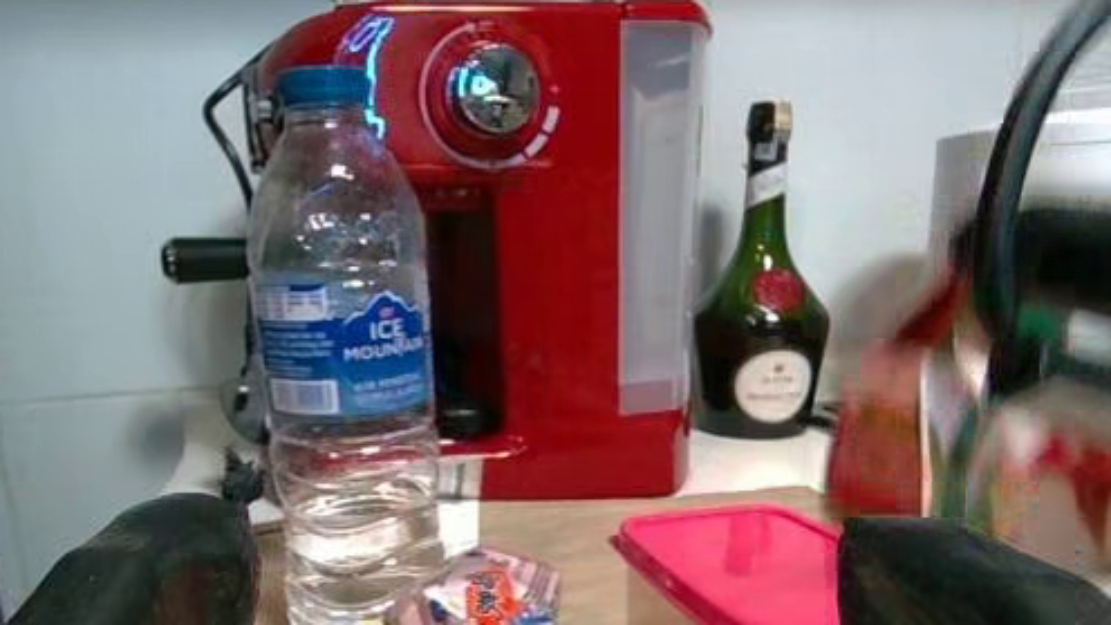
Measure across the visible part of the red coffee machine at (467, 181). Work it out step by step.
Real span: about 25.7 cm
Opposite edges: (452, 487), (476, 1)
Span in pixels = sqrt((476 - 452)^2 + (487 - 1)^2) = 487 px
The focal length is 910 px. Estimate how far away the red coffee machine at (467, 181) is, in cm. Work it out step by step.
Depth = focal length * real span / span in pixels = 910 * 25.7 / 487 = 48.0 cm
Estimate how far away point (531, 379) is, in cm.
52.0
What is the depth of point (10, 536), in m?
0.69
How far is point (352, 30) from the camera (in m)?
0.46
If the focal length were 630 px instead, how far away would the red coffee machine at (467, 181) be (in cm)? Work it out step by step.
Depth = focal length * real span / span in pixels = 630 * 25.7 / 487 = 33.2 cm
